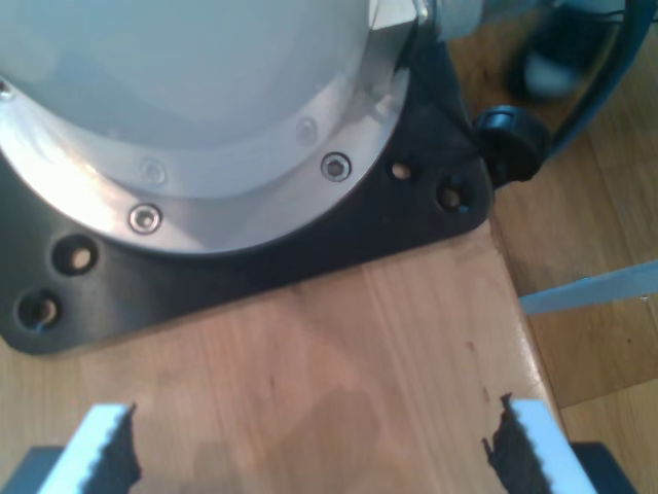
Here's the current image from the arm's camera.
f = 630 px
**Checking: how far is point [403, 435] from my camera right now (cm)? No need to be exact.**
18cm.

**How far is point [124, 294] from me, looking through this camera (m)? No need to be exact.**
Approximately 0.18m.

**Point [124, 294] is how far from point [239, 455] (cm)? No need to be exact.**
Roughly 6cm.

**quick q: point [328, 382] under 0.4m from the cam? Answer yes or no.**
yes

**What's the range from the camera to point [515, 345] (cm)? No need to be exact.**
It's roughly 19cm from the lens.

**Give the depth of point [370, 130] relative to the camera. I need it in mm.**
That's 170mm.

